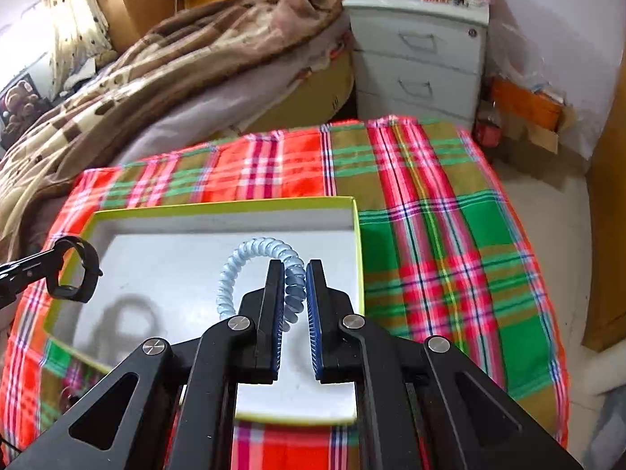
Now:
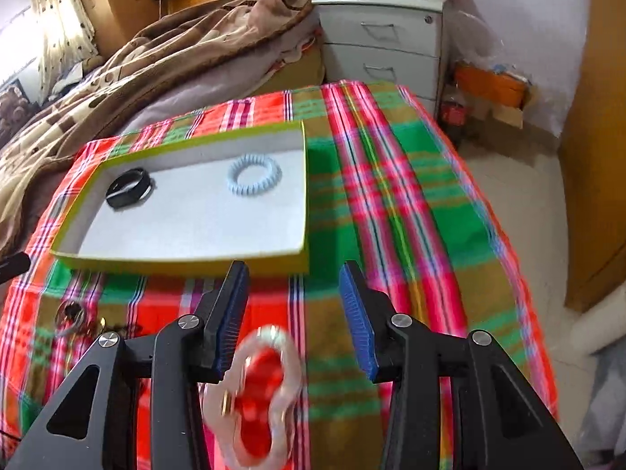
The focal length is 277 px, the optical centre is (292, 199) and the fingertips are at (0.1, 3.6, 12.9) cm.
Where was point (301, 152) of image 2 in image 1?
[352, 236]
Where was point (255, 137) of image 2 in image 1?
[290, 211]
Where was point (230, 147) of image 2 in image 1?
[254, 217]
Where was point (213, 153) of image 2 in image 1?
[232, 223]
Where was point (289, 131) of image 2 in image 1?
[335, 209]
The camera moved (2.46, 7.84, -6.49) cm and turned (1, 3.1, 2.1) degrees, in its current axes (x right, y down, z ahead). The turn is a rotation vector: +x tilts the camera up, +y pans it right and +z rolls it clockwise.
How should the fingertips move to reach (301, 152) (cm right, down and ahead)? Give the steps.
Same point in image 1: (352, 236)
Lens distortion: small
Corrected for the turn = (352, 236) rotated by (-1, -3.1, -2.1) degrees = (338, 239)
Parallax in y = 239 − 152 = 87 px
Pixels from centre = 239 − 199 = 40 px
Depth = (focal length × move down − pixels from centre × move ahead) / parallax = (277 × 7.84 − 40 × (-6.49)) / 87 = (2171.68 − (-259.6)) / 87 = 2431.28 / 87 = 27.9 cm
Right of the camera = (x − centre x) × depth / focal length = (301 − 292) × 27.9 / 277 = 0.9 cm
Down from the camera = (y − centre y) × depth / focal length = (152 − 199) × 27.9 / 277 = -4.7 cm
From the fingertips = (right, down, depth) − fingertips = (0.9, -4.7, 27.9) − (0.1, 3.6, 12.9) = (0.8, -8.3, 15.0) cm
If I closed now, would that point be between the fingertips? no
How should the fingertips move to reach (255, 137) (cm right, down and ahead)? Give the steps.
Same point in image 1: (290, 211)
Lens distortion: small
Corrected for the turn = (290, 211) rotated by (-1, -3.1, -2.1) degrees = (276, 216)
Parallax in y = 216 − 137 = 79 px
Pixels from centre = 216 − 199 = 17 px
Depth = (focal length × move down − pixels from centre × move ahead) / parallax = (277 × 7.84 − 17 × (-6.49)) / 79 = (2171.68 − (-110.33)) / 79 = 2282.01 / 79 = 28.9 cm
Right of the camera ≈ -3.9 cm
Down from the camera ≈ -6.7 cm
From the fingertips = (right, down, depth) − fingertips = (-3.9, -6.7, 28.9) − (0.1, 3.6, 12.9) = (-4.0, -10.3, 16.0) cm
If I closed now, would that point be between the fingertips? no
